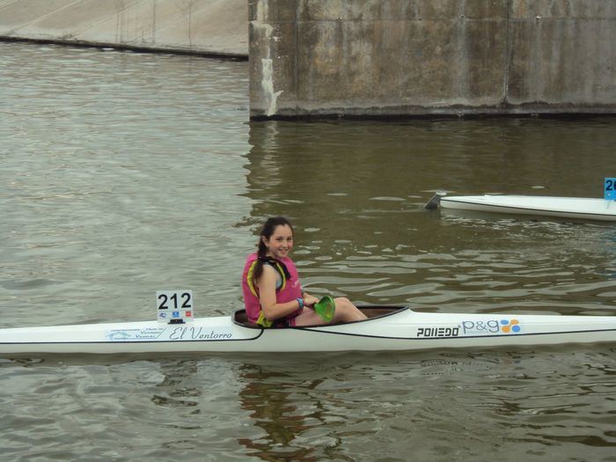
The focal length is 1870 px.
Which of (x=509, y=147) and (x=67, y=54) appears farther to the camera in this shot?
(x=67, y=54)

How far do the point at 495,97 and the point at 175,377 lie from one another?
64.7ft

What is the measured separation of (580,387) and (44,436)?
3.54 m

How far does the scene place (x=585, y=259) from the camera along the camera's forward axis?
17.7 m

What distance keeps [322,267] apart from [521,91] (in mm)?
15135

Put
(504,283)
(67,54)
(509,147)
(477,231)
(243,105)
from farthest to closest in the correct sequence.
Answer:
(67,54), (243,105), (509,147), (477,231), (504,283)

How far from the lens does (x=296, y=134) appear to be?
29715 mm

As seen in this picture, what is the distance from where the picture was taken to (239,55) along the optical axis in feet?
168

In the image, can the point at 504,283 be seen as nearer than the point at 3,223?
Yes

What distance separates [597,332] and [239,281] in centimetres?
414

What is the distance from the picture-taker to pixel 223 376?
12836mm

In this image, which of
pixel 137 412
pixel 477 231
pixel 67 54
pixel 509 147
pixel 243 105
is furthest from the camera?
pixel 67 54

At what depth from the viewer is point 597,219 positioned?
2016 cm

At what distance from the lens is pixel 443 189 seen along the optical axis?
75.6ft

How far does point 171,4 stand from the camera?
58.2 meters

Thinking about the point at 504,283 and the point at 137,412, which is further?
the point at 504,283

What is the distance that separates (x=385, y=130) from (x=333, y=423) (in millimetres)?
18976

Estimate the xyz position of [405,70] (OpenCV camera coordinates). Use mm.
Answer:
(1629, -2683, 31398)

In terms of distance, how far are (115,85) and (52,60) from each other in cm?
1010

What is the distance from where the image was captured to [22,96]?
37694 mm

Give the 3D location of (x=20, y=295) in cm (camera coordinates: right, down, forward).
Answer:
(-246, 55, 1607)

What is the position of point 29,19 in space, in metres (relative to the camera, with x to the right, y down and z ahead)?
(-9.50, -7.20, 63.94)

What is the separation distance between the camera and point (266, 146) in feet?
92.3
